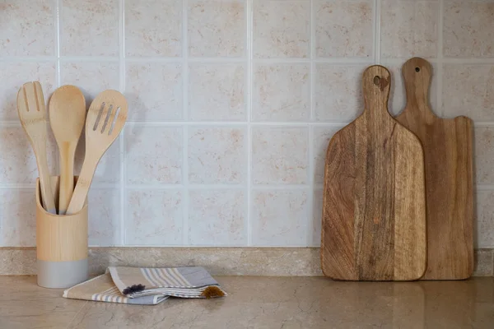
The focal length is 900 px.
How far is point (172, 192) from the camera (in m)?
1.460
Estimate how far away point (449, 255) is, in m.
1.438
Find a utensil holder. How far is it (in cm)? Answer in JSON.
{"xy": [61, 244], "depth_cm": 136.2}
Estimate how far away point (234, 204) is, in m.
1.463
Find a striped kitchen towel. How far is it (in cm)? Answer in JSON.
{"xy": [146, 284], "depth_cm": 134.1}
